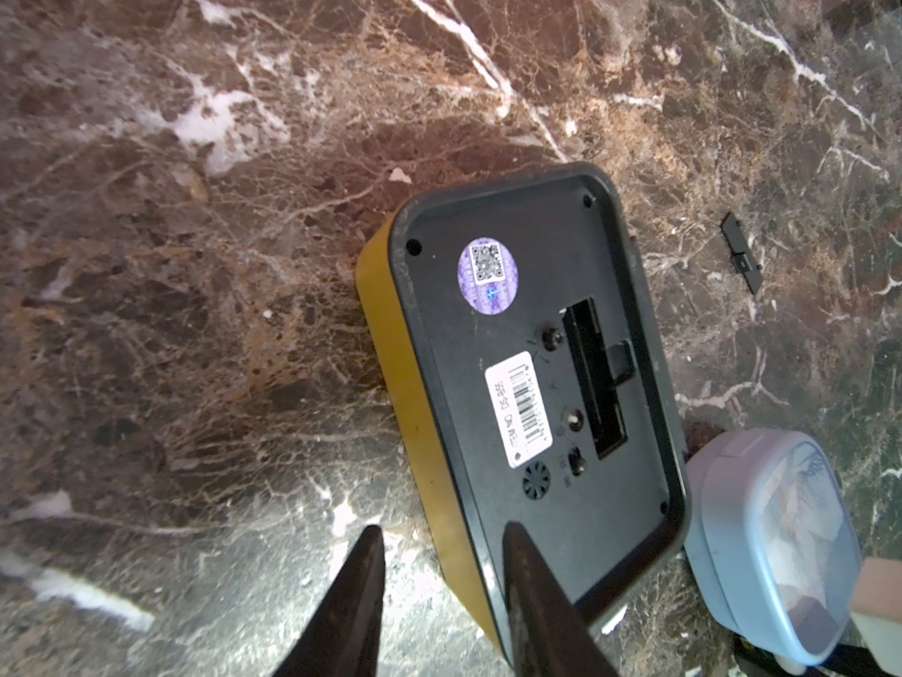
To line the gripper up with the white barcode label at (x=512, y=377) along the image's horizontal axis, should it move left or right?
Right
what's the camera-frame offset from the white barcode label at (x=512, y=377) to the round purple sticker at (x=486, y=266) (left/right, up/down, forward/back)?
Left by 0.4 inches; up by 1.3 inches; back by 0.1 inches
